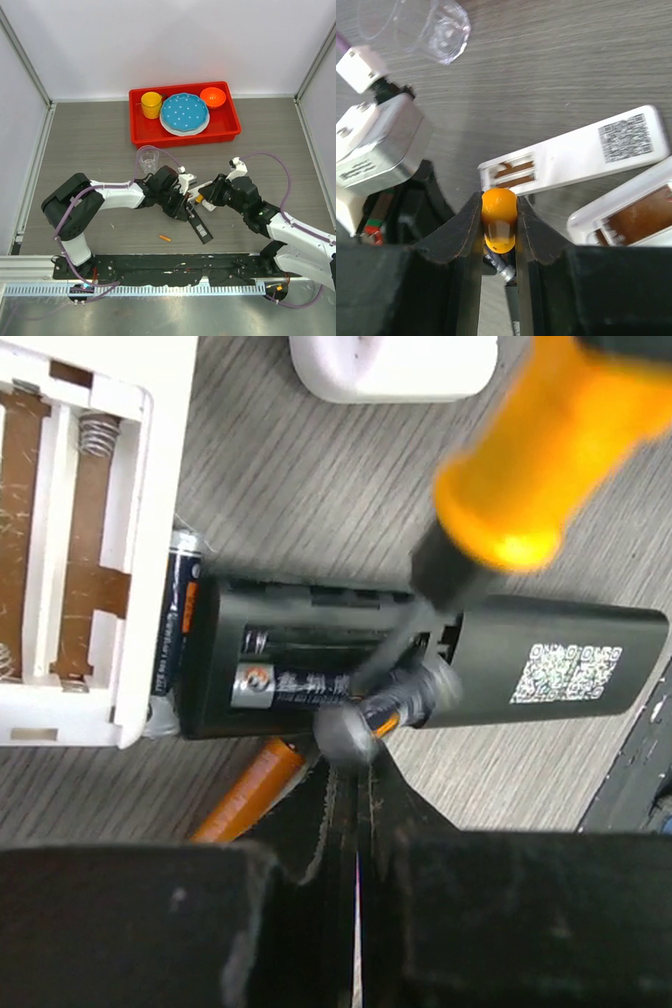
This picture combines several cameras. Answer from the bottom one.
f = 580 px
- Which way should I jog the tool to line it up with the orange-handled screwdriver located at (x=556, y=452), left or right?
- Right, no doubt.
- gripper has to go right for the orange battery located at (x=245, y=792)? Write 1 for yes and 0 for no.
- 0
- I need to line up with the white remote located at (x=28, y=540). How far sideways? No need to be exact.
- My estimate is 5 centimeters to the left.
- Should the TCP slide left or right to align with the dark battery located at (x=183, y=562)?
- Left, judging by the image.
